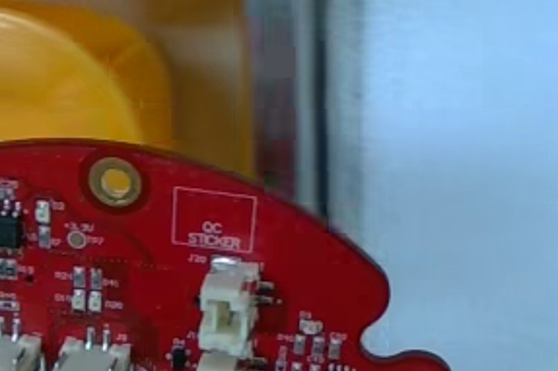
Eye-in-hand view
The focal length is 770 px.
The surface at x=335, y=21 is 0 millimetres above the tabletop.
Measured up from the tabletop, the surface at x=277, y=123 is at 24 millimetres.
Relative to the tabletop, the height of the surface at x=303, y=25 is 20 millimetres.
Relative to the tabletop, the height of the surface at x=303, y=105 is 21 millimetres.
